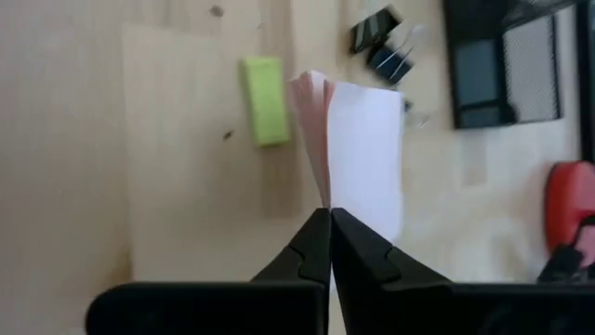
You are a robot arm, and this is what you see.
Give me the depth of point (6, 104).
11.8 centimetres

Give me the depth of point (163, 189).
15.3 centimetres

Give me the depth of point (25, 315).
12.1 centimetres

Give me the depth of point (212, 97).
16.9 centimetres

Give me the depth of point (240, 46).
17.9 centimetres

Give me the depth of point (177, 262).
15.7 centimetres

Guess how far point (376, 237) is from the lens.
7.8 centimetres

Next, the distance between point (6, 104) and point (25, 315).
8.6 centimetres

